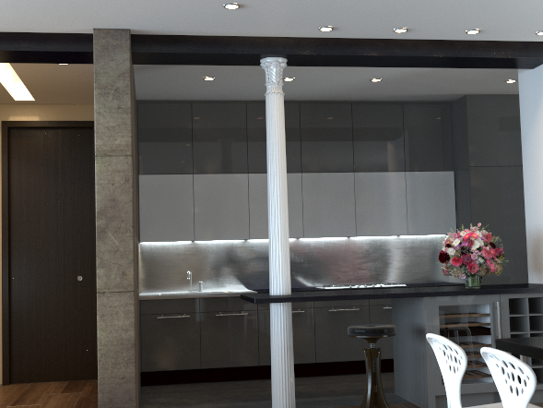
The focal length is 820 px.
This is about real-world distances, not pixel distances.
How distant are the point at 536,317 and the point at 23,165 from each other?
5544 millimetres

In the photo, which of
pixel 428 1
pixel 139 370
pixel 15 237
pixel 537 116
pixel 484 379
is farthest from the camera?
pixel 15 237

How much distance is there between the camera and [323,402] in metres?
7.00

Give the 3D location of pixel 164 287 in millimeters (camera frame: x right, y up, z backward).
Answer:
(-1187, -928, -9126)

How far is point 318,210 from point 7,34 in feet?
13.0

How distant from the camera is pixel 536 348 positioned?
4.14m

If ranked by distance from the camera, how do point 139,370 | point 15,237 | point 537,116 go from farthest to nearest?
1. point 15,237
2. point 139,370
3. point 537,116

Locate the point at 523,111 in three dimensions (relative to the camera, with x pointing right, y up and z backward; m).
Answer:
(2.37, 0.87, -7.63)

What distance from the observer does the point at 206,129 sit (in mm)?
8951

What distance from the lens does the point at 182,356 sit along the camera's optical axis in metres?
8.32

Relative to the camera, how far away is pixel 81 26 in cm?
612

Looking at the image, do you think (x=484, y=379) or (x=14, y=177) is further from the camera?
(x=14, y=177)

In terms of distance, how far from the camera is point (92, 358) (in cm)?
892

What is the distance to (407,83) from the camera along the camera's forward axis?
839 centimetres

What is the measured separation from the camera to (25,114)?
8921mm

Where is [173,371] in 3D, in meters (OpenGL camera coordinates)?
(-0.99, -1.70, -8.32)

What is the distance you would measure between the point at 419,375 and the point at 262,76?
319 centimetres

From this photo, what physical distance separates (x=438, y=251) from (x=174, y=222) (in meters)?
3.14

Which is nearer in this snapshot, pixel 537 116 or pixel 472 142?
pixel 537 116

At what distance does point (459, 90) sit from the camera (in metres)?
8.83

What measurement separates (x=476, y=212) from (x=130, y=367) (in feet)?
14.7

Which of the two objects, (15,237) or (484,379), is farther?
(15,237)

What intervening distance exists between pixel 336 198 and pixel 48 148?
10.6 ft
